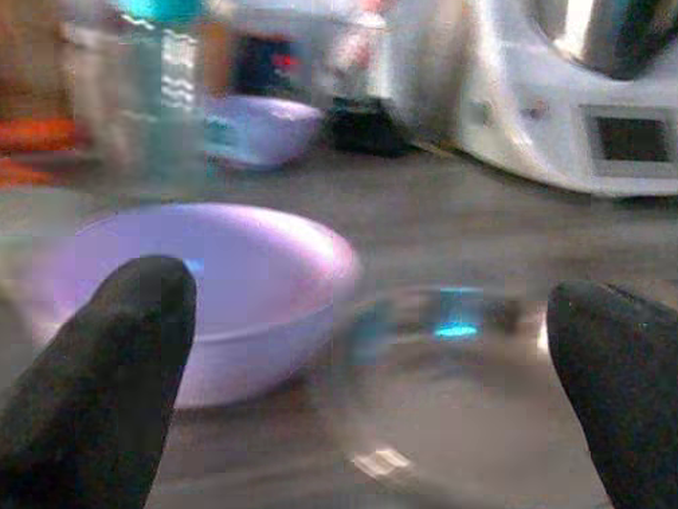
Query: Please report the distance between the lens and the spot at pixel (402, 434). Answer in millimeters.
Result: approximately 242 millimetres
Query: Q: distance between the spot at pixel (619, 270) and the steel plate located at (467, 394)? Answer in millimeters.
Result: approximately 231 millimetres
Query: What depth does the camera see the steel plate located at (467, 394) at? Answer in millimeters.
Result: approximately 271 millimetres
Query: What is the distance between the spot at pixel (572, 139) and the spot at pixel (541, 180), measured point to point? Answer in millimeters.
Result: approximately 52 millimetres
